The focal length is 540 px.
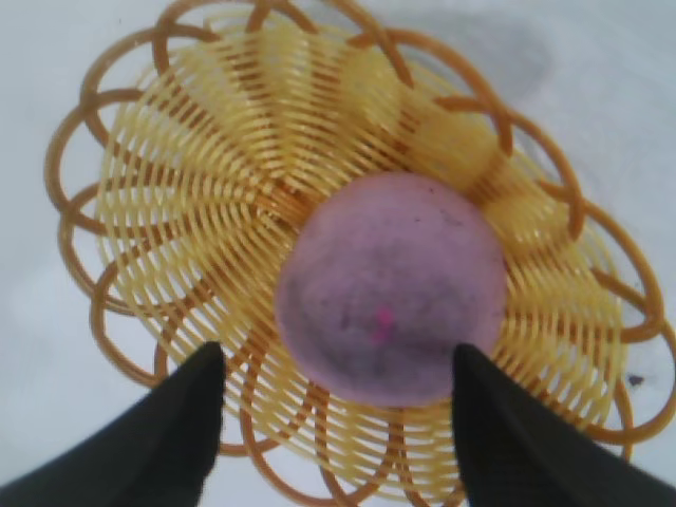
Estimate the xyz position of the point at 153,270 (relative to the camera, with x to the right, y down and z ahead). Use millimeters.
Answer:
(-57, 9, 165)

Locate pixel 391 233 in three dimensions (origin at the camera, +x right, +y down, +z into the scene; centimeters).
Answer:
(1.2, -0.2, 12.9)

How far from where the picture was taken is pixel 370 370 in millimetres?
131

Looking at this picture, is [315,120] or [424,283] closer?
[424,283]

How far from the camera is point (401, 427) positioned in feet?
0.559

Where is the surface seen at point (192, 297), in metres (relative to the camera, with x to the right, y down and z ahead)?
(-0.046, 0.017, 0.169)

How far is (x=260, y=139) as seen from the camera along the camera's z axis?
0.161m

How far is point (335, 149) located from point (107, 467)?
10.6 cm

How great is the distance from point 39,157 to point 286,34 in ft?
0.346

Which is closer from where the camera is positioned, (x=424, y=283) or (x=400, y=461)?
(x=424, y=283)

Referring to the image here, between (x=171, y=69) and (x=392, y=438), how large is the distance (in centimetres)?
12.7

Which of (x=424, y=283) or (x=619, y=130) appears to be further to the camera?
(x=619, y=130)

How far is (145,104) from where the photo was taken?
0.151 meters

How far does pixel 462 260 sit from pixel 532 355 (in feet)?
0.161

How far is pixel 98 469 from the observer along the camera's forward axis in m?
0.073

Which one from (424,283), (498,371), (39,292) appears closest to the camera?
(498,371)

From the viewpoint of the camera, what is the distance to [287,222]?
0.560ft

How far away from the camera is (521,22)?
0.523ft

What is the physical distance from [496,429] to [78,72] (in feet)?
0.550

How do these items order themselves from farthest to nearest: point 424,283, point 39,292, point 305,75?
point 39,292 → point 305,75 → point 424,283

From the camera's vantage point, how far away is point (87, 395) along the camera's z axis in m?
0.215

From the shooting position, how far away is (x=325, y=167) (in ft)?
0.528

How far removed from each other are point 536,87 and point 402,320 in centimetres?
8.5
